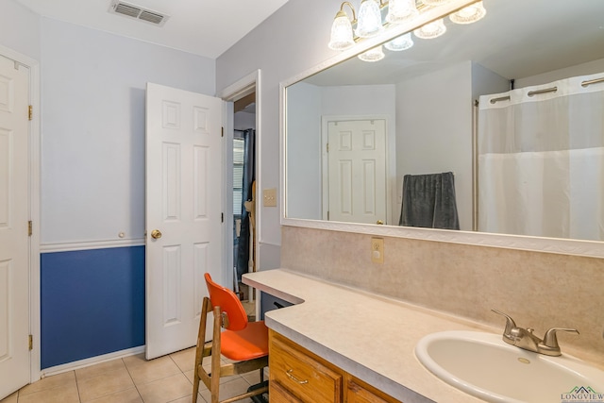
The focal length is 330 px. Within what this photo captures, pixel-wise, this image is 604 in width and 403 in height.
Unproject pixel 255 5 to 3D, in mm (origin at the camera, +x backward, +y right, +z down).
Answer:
(-2104, -299, -1255)

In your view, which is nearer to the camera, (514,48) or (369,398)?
(369,398)

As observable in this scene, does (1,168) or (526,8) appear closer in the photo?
(526,8)

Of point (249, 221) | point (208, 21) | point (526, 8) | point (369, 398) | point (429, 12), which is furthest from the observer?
point (249, 221)

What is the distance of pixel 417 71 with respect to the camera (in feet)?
4.53

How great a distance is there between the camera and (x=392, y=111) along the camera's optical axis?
148 cm

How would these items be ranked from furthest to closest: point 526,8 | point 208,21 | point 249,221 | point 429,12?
point 249,221 → point 208,21 → point 429,12 → point 526,8

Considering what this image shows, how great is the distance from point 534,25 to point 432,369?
1.09 meters

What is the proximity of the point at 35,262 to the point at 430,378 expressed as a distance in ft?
8.24

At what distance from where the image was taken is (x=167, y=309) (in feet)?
8.29

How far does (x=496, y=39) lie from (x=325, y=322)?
1.14 m

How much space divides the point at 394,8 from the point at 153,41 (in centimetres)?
211

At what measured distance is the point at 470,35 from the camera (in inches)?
47.1

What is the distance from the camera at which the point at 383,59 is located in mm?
1495

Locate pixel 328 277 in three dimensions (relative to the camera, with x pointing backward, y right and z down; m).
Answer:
(-1.73, 0.14, 0.40)

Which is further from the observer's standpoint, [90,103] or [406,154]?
[90,103]

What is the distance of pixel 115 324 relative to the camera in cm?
252

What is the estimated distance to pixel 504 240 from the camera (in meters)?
1.07

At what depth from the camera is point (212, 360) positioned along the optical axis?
57.8 inches

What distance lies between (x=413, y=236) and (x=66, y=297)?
2.40 meters

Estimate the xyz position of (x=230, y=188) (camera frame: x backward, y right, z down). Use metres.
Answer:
(-2.97, -0.64, -0.12)

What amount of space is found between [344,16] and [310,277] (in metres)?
1.31

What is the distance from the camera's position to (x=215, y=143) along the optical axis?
110 inches
